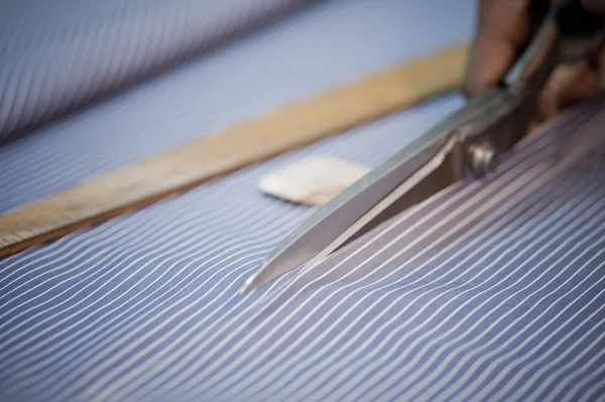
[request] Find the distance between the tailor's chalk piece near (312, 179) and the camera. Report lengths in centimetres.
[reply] 43.0 centimetres
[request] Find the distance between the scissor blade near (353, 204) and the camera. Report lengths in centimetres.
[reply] 37.5 centimetres
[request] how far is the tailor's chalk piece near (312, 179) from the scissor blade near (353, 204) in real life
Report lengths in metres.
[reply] 0.057 metres
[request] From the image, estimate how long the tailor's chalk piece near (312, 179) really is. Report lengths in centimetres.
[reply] 4.7 centimetres
